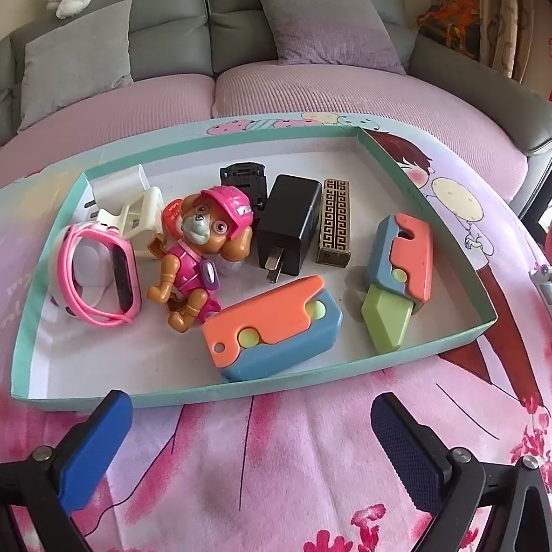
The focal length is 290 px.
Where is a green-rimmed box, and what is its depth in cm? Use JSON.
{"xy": [66, 363], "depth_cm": 16.0}
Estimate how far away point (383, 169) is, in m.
0.215
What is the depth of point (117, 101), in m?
0.481
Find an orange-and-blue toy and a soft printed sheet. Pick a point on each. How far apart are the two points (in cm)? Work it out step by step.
Orange-and-blue toy: at (271, 332), depth ≈ 13.8 cm
Soft printed sheet: at (281, 488), depth ≈ 11.8 cm
Offset across the image ≈ 7.5 cm
Depth offset = 13.8 − 11.8 = 2.0 cm
Straight-line distance = √(offset across the image² + depth offset²) = √(7.5² + 2.0²) = 7.8 cm
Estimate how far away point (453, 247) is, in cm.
15.2
